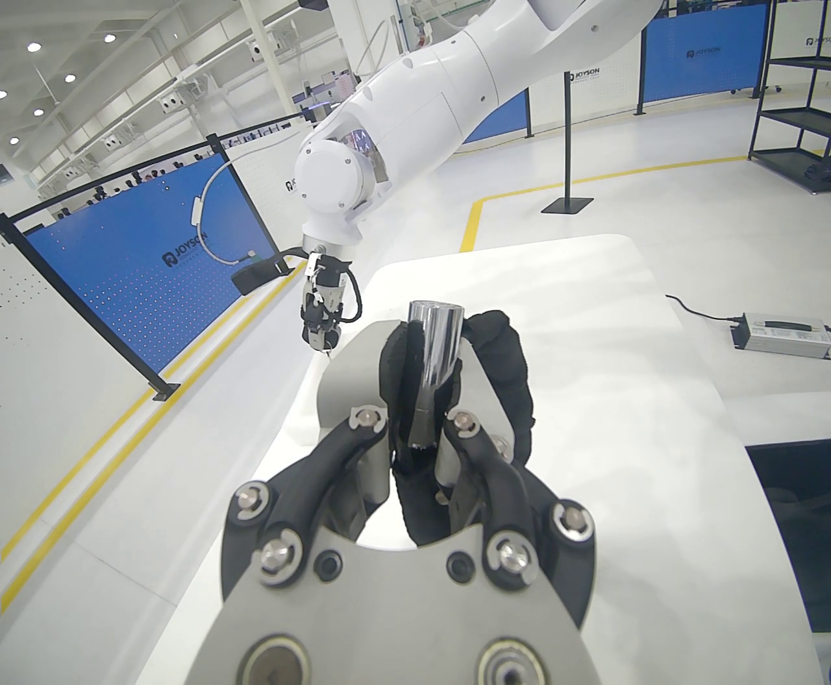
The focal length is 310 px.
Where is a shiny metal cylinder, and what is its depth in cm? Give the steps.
Position in the image: (437, 322)
Endpoints: (432, 446), (436, 301)
Size in the image = √((436 − 432)² + (446 − 301)²) = 145 px
Physical size ≈ 5.1 cm
Depth = focal length × physical size ÷ size in the image = 310 × 5.1 ÷ 145 = 10.9 cm
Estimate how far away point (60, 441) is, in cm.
154.8
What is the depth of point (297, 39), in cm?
446.8
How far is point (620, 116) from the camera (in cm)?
387.9
